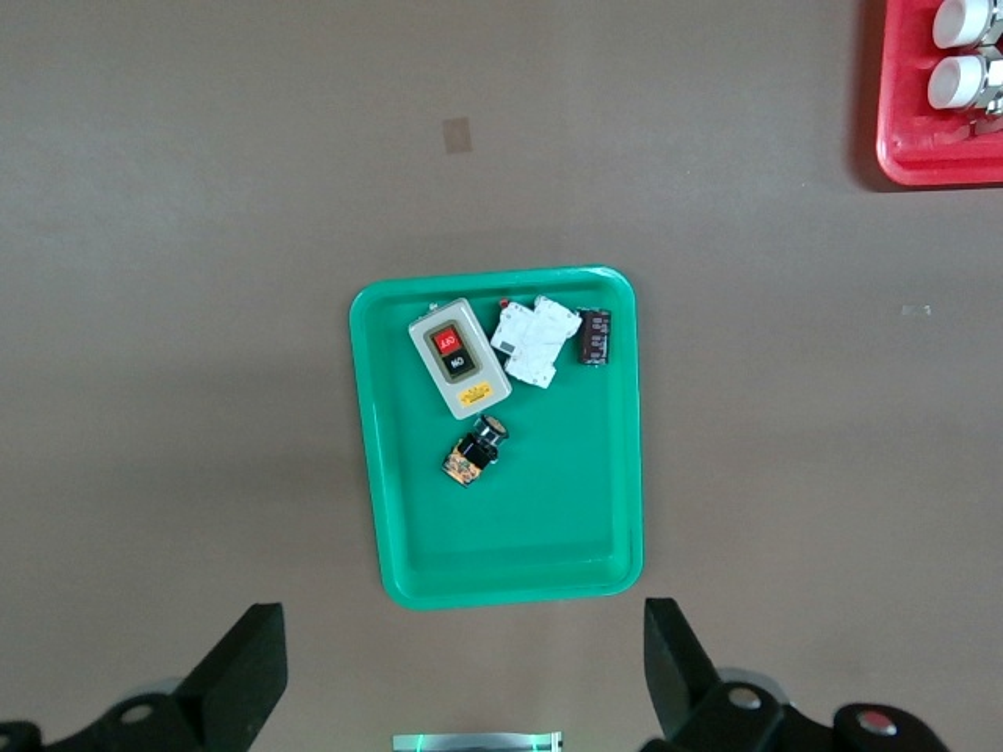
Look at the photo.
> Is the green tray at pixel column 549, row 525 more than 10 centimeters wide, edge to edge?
Yep.
